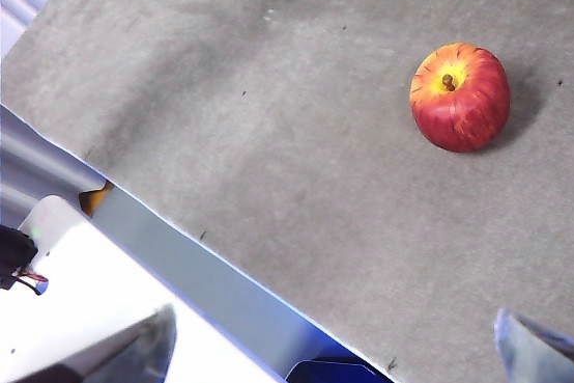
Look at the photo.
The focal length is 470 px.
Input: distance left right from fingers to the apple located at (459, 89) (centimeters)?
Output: Right by 8.3 cm.
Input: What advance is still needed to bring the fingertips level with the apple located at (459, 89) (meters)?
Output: Approx. 0.219 m.
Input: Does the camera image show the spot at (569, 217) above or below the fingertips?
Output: Above.
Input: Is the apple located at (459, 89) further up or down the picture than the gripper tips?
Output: Up.
